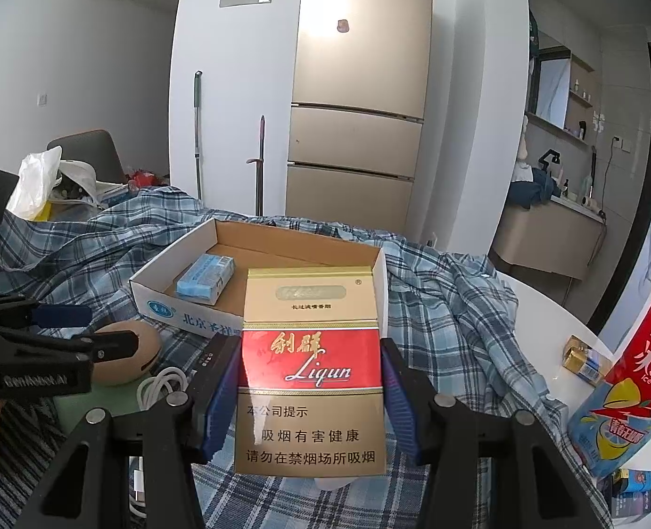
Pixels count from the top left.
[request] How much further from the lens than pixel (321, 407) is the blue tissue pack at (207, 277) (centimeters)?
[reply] by 18.9 cm
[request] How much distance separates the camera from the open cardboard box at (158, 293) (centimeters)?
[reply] Roughly 22.7 cm.
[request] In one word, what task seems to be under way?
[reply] packing
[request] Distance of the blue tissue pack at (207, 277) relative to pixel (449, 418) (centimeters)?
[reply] It's about 27.0 cm.
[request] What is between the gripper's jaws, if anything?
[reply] a gold and red Liqun cigarette pack
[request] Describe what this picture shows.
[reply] A black gripper has a gold and red pack between its jaws, in front of an open cardboard box on a blue plaid cloth, with a fridge and a sink area in the background.
